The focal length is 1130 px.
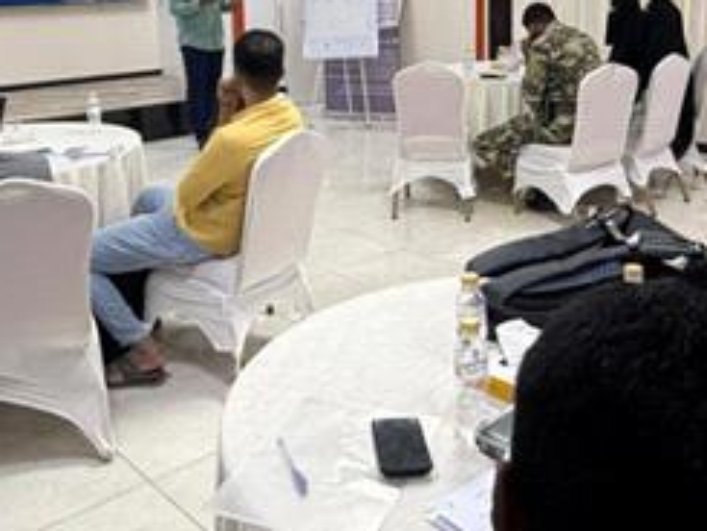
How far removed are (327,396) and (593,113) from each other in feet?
13.8

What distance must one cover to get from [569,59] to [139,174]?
8.26ft

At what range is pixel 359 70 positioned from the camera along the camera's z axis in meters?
10.1

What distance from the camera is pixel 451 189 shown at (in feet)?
22.9

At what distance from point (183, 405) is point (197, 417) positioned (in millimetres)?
108

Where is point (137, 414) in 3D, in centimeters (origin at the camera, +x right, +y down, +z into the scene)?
(-67, 47, 353)

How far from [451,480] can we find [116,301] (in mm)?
2262

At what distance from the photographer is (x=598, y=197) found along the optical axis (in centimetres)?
647

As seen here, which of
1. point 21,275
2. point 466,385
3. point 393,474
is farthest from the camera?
point 21,275

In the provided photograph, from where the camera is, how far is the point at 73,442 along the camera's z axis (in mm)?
3326

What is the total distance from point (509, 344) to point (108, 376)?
2124mm

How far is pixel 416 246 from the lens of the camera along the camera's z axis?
18.4 ft

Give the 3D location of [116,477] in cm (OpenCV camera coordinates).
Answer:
(-65, 58, 309)

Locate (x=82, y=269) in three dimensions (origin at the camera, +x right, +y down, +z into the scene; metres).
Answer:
(-0.72, 0.01, 3.02)

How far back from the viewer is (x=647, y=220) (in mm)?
2219

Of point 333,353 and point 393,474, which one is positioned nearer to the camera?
point 393,474

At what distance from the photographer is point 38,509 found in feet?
9.60

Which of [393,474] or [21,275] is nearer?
[393,474]

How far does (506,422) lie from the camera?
1.63 m

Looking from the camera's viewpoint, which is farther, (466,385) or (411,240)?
(411,240)

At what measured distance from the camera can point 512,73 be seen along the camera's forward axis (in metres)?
6.86

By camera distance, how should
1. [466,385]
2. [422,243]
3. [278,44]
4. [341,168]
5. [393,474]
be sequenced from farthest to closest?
[341,168]
[422,243]
[278,44]
[466,385]
[393,474]

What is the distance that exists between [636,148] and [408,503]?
512cm
